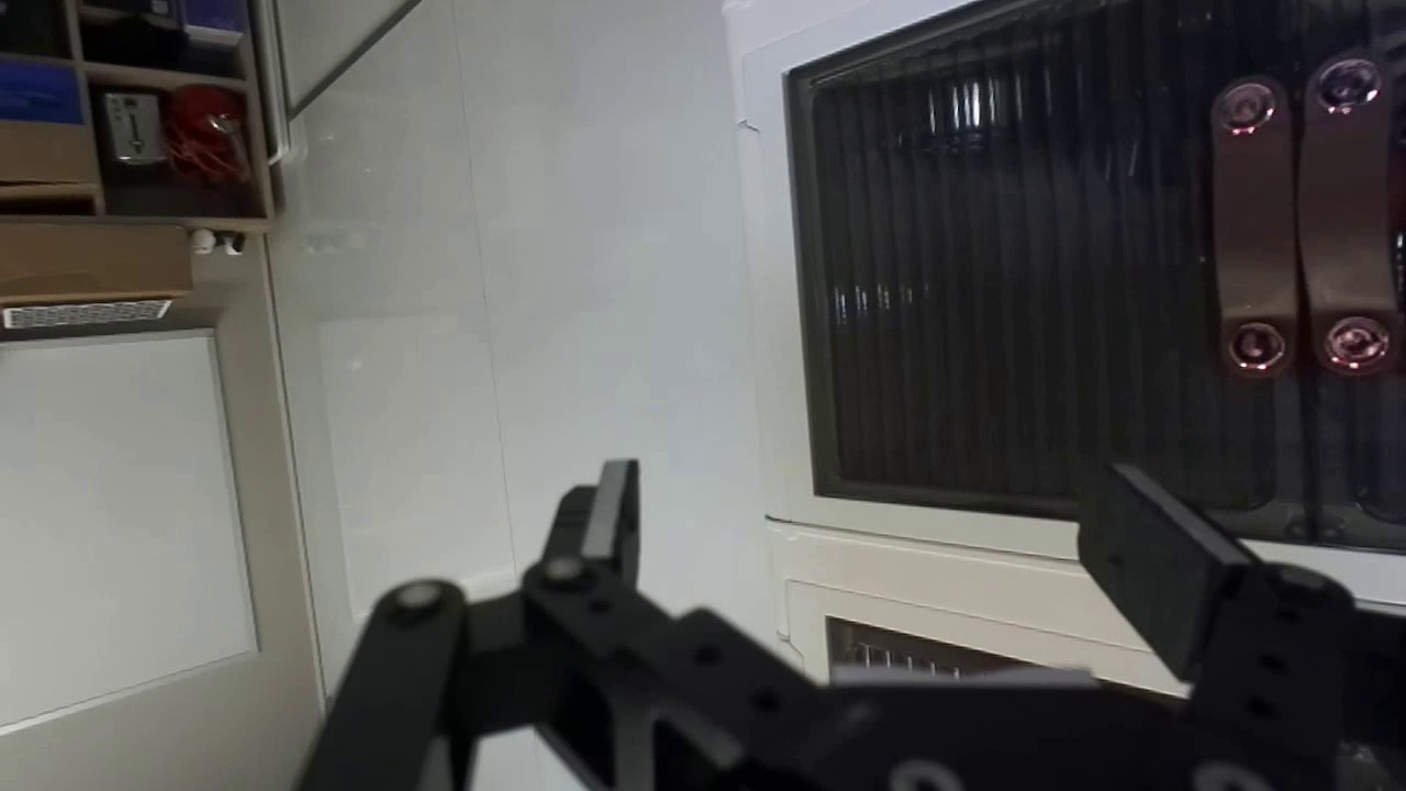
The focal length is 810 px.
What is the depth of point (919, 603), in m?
0.367
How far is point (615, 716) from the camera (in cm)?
9.8
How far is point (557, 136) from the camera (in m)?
1.096
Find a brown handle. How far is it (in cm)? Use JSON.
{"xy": [1345, 157], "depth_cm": 23.8}
